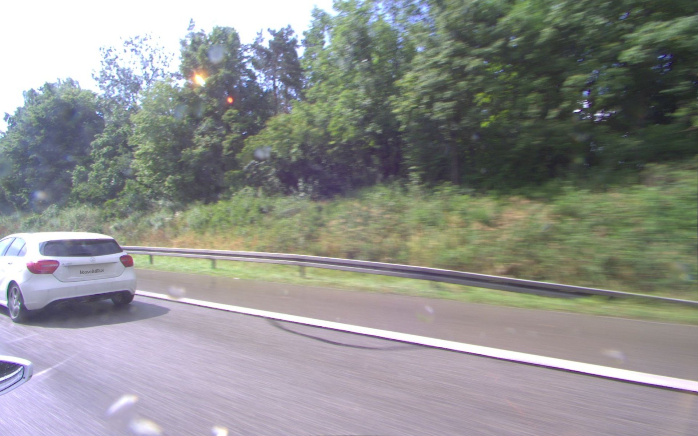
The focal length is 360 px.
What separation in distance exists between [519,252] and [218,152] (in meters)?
19.8

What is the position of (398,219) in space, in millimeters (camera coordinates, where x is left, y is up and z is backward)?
(-1863, 202, -13594)

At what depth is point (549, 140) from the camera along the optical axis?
1227 cm

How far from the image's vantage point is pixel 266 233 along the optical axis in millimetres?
16126

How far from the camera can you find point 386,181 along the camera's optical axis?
58.5ft

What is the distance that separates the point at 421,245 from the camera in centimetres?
1169

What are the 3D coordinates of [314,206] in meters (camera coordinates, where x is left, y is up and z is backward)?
(1.69, 0.83, -17.10)

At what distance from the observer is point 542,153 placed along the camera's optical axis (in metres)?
15.4

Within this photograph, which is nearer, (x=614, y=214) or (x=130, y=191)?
(x=614, y=214)

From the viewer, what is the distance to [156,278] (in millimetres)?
10888

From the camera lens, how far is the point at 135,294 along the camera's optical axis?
6.37 metres

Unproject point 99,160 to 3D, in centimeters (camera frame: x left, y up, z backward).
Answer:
(2316, 570, -3302)

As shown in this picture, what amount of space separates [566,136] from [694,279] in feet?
22.3

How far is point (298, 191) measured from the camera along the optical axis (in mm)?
21198

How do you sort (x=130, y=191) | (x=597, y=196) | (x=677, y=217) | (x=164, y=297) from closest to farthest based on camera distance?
(x=164, y=297) < (x=677, y=217) < (x=597, y=196) < (x=130, y=191)

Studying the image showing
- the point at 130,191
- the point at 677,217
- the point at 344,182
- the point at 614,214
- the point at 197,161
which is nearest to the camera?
the point at 677,217

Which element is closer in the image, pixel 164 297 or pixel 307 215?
pixel 164 297

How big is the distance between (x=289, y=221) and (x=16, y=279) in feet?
36.1

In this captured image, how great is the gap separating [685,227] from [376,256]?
8.18 metres

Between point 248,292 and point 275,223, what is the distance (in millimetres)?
8473

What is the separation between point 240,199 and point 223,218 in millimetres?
1608

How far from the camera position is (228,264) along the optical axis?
1487cm

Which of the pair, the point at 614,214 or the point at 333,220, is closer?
the point at 614,214
